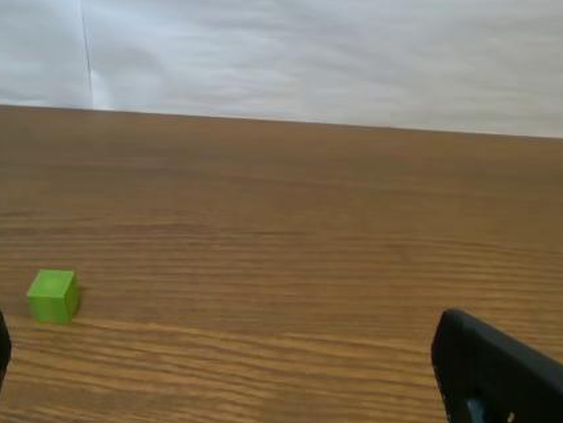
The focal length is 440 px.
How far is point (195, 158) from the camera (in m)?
0.540
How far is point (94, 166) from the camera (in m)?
0.514
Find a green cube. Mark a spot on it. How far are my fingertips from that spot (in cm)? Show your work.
Where the fingertips would meet: pixel (219, 331), depth ≈ 9.9 cm
Green cube: pixel (53, 291), depth ≈ 30.5 cm
Ahead = object depth - fingertip depth = 30.5 - 9.9 = 20.6 cm
Right of the fingertips ≈ -11.6 cm
Down from the fingertips ≈ 3.6 cm
Total distance = √(ahead² + right² + down²) = √(20.6² + (-11.6)² + 3.6²) = 23.9 cm
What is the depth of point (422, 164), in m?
0.546
